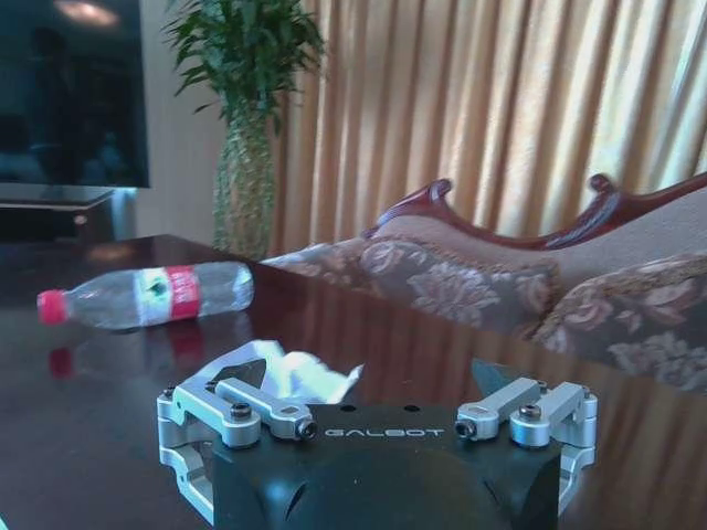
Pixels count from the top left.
What distance separates the spot at (298, 134) from the camera? A rough figure will do. Reply in plain English.
=> 9 ft or so.
Out of the bottle at (148, 297) and the spot at (214, 98), which is closer in? Reply in plain English.
=> The bottle at (148, 297) is the nearer one.
is the spot at (124, 281) behind the spot at (559, 163) depth-wise
=> no
Depth of the spot at (365, 171) minus depth of the spot at (503, 66)? A rough figure will do. Reply in plain English.
=> By about 2 ft.
For this image, determine the depth of the spot at (108, 235). A rough figure will do. Reply in plain English.
=> Somewhere near 8 ft.
I want to know how far the spot at (559, 163) is from the spot at (365, 171). A rough figure will do. Reply in plain English.
=> Roughly 3 ft in a straight line.
Straight-line distance, the spot at (108, 235) to the spot at (298, 134)? A rough figure will do. Reply in plain English.
=> I'd say 4 ft.
